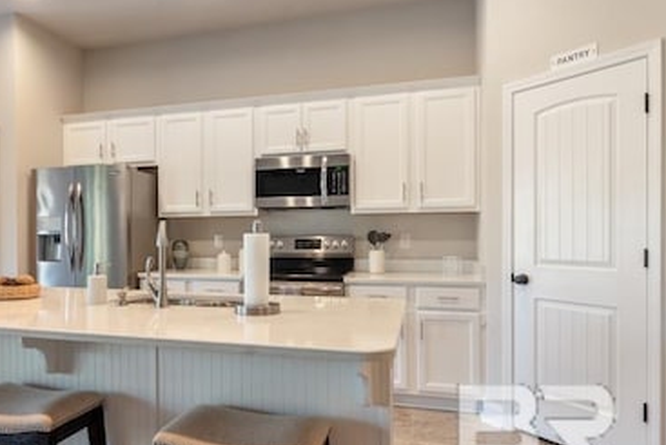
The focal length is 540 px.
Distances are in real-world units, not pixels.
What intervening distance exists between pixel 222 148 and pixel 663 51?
9.12ft

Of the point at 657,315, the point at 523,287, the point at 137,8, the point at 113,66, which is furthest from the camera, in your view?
the point at 113,66

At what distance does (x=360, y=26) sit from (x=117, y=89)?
2.26 m

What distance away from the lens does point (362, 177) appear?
13.4 feet

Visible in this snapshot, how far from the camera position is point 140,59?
482 centimetres

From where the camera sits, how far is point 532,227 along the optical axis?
3329mm

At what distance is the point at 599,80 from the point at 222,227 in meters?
2.87

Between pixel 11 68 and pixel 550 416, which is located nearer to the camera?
pixel 550 416

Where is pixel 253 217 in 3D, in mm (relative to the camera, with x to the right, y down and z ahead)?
(-679, -45, 4468)

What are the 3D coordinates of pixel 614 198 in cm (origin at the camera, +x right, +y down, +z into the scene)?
(135, -11, 297)

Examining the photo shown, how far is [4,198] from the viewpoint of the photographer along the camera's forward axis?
3969 mm

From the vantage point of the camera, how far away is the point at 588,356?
306 centimetres

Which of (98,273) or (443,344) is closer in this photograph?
(98,273)

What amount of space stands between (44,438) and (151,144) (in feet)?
10.4

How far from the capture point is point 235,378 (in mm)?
1780

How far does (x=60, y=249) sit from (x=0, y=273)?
1.85ft

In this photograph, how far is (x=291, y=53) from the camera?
4.60 metres

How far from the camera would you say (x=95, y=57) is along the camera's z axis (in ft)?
16.1

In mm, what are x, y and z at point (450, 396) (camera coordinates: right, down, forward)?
(739, 1140, 3721)

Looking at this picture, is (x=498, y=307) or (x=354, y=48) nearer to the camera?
(x=498, y=307)

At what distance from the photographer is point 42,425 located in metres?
1.54

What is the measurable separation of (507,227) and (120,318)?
2.42 metres

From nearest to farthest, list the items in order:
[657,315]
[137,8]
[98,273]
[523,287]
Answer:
1. [98,273]
2. [657,315]
3. [523,287]
4. [137,8]
